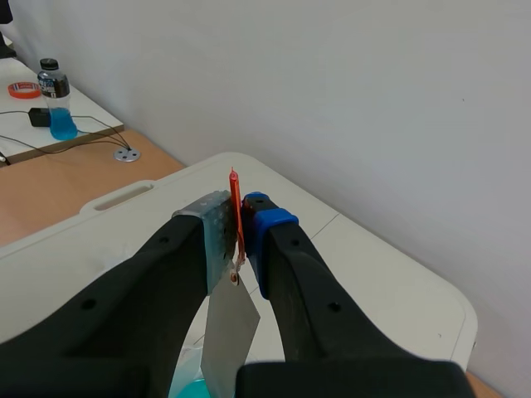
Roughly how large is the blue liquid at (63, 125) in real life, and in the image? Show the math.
Real size ~ 9.1 cm
Opposite edges: (62, 107), (64, 139)
Size in the image = sqrt((64 - 62)**2 + (139 - 107)**2) = 32 px
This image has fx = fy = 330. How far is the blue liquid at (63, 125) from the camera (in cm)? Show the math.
Distance from the camera = focal length * real size / size in the image = 330 * 9.1 / 32 = 93.8 cm
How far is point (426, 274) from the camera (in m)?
0.558
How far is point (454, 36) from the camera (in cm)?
45.9
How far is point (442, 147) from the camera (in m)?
0.534
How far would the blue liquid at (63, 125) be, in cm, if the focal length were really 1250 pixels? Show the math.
Distance from the camera = focal length * real size / size in the image = 1250 * 9.1 / 32 = 355.5 cm
